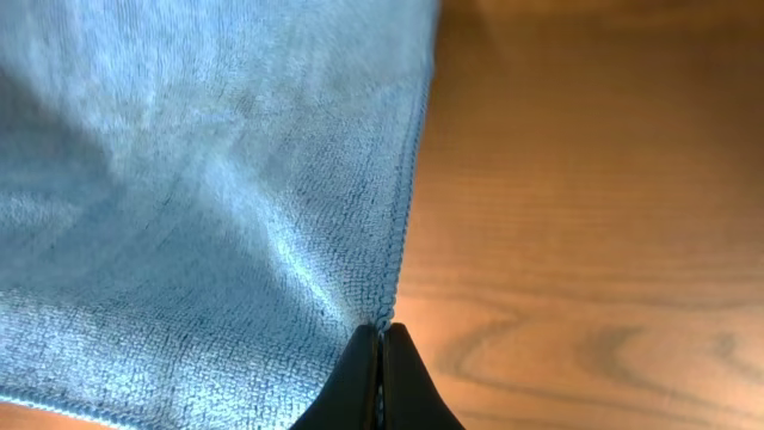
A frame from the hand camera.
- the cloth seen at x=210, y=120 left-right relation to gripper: left
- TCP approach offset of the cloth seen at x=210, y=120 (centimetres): 16.4
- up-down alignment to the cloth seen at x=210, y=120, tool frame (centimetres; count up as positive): 2.5
